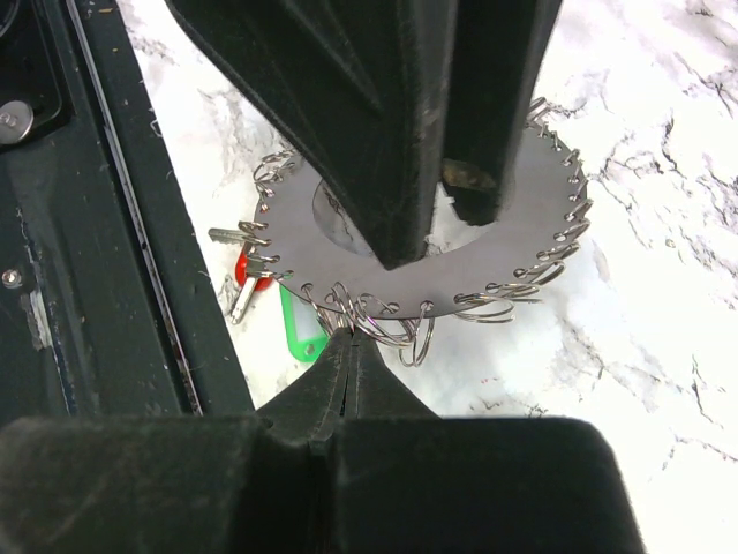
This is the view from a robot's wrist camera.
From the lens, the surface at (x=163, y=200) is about 26.4 cm away.
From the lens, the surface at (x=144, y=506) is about 3.0 cm away.
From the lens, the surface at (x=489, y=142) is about 11.1 cm away.
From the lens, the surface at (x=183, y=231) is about 25.7 cm away.
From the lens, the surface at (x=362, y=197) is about 10.2 cm away.
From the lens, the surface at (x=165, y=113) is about 27.2 cm away.
